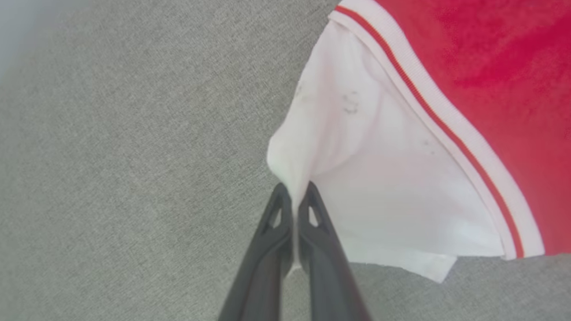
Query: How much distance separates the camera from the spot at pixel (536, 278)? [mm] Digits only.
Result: 131
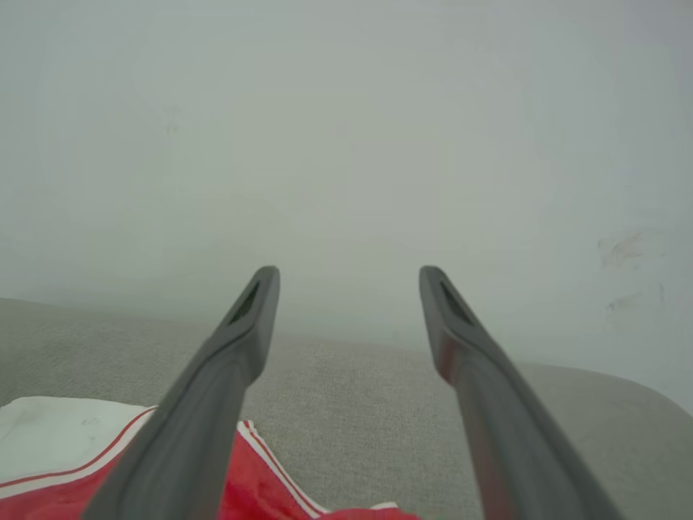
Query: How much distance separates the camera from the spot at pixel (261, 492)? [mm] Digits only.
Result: 222
